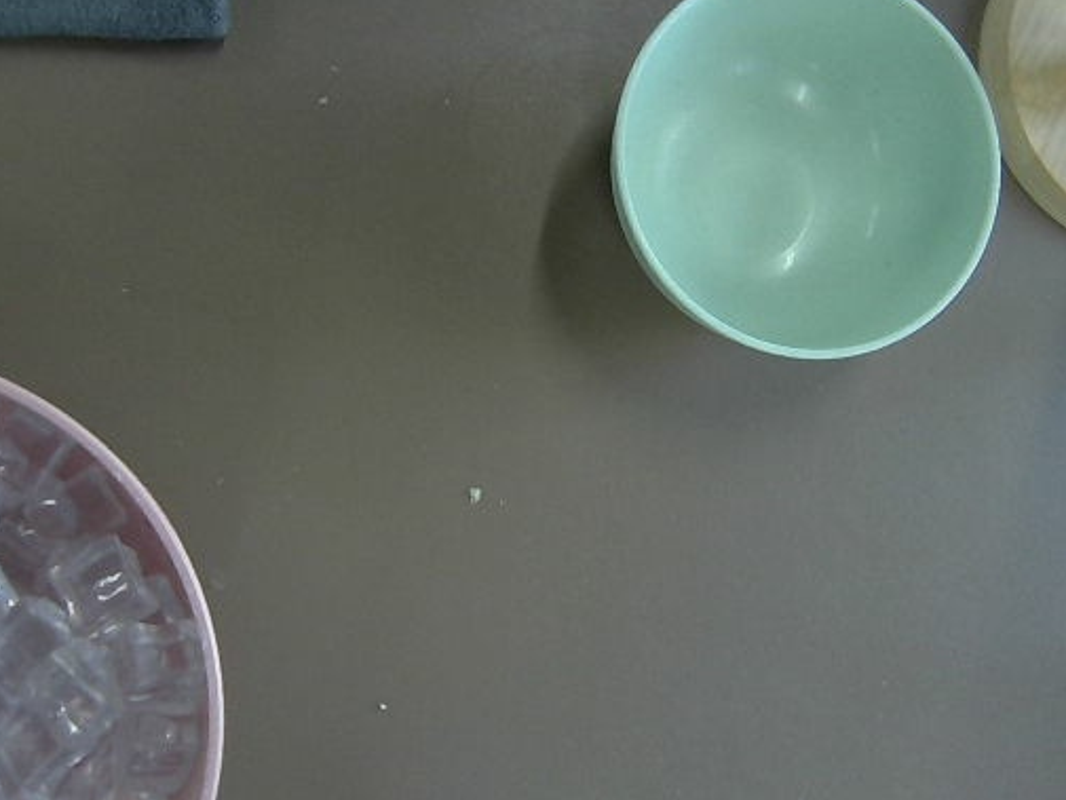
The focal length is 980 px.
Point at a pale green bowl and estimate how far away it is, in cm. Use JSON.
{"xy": [805, 161], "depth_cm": 37.1}
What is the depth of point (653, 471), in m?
0.371
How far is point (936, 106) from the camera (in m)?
0.343
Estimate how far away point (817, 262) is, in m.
0.368
